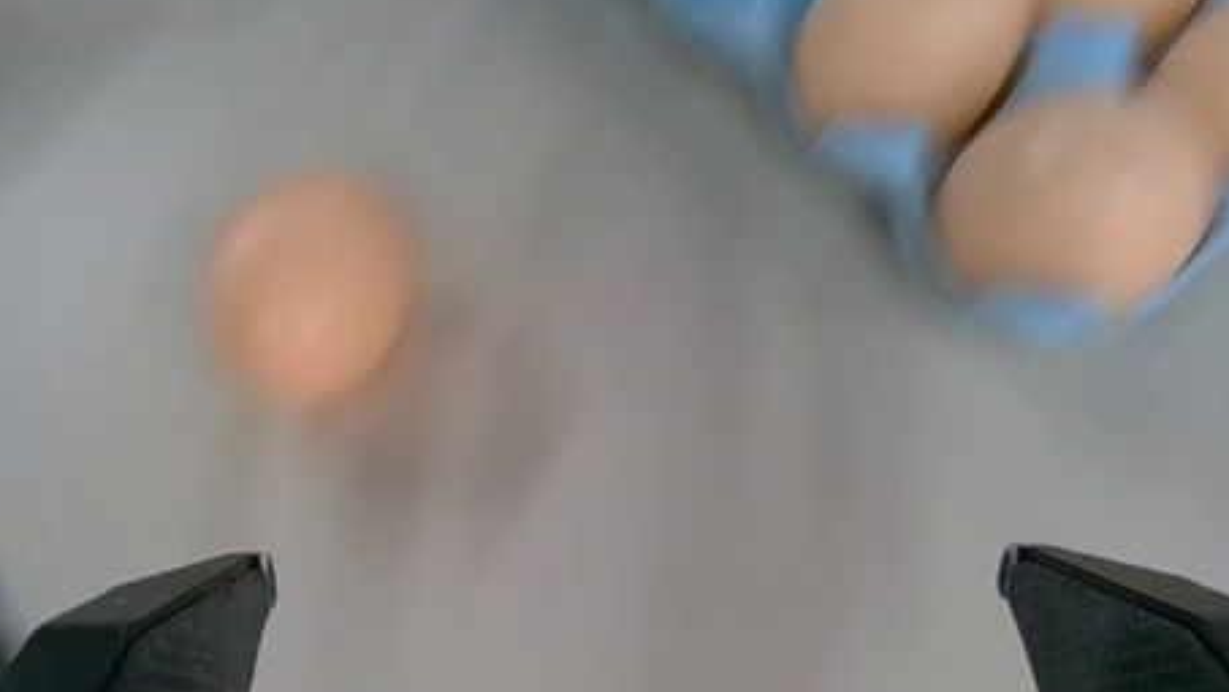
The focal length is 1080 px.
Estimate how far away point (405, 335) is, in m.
0.23
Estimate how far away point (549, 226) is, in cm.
23.8
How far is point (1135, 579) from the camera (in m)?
0.09
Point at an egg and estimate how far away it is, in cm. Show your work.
Pixel: (1083, 194)
Edge pixels: (942, 182), (1211, 214)
Size in pixels = sqrt((1211 - 942)^2 + (214 - 182)^2) = 271 px
True size: about 4.3 cm
Depth = focal length * true size / size in pixels = 1080 * 4.3 / 271 = 17.1 cm
